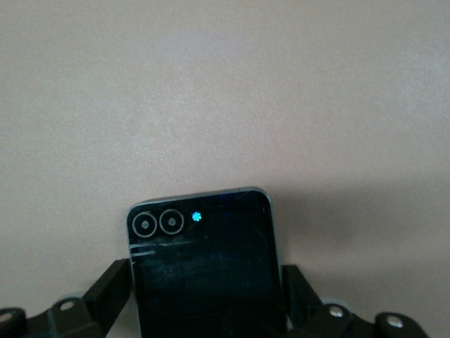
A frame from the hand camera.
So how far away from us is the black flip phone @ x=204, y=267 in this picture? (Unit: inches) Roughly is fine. 5 inches.
